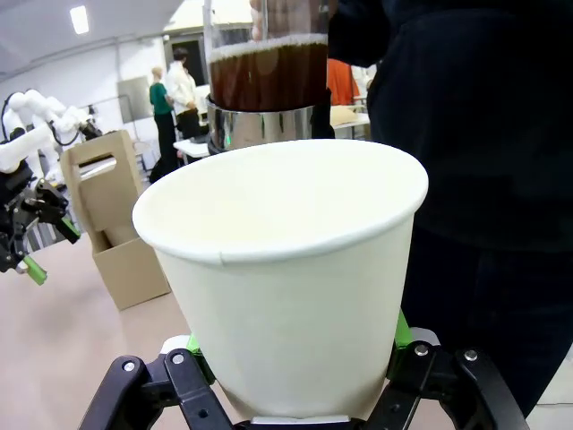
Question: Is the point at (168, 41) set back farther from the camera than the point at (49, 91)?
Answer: yes

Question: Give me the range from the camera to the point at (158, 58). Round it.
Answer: 5.5 meters

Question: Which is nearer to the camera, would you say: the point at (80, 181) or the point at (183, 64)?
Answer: the point at (80, 181)

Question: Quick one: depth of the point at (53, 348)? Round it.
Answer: 0.3 meters

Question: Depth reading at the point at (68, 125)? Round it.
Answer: 1.7 meters

